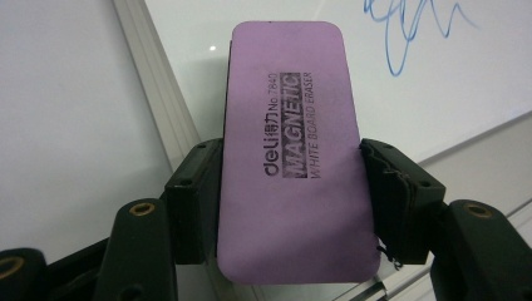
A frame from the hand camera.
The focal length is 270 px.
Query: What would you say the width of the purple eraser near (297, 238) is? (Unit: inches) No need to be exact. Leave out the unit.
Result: 2
